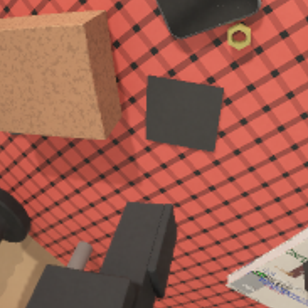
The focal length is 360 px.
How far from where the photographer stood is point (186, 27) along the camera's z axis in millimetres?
242

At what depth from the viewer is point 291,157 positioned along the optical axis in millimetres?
291

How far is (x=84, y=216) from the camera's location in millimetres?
414

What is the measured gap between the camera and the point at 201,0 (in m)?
0.227

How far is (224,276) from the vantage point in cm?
41.8

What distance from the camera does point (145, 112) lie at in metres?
0.304
